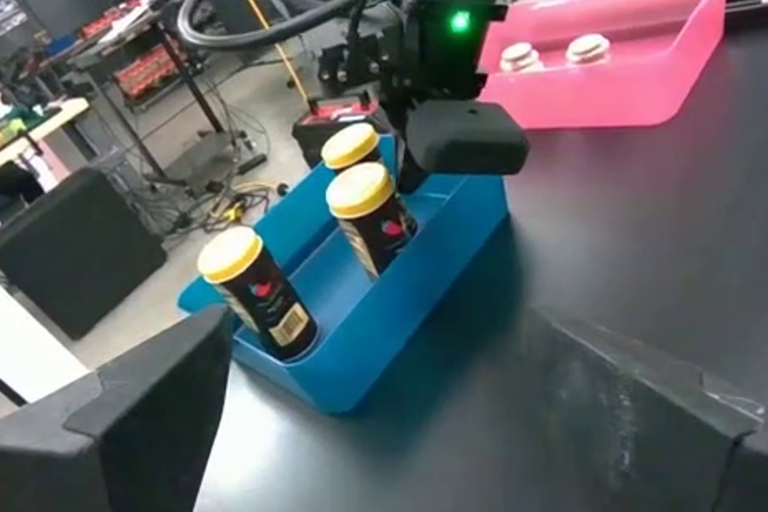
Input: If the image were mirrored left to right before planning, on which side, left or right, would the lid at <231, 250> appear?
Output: Right
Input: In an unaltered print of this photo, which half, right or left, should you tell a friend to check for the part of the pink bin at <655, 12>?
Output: Right
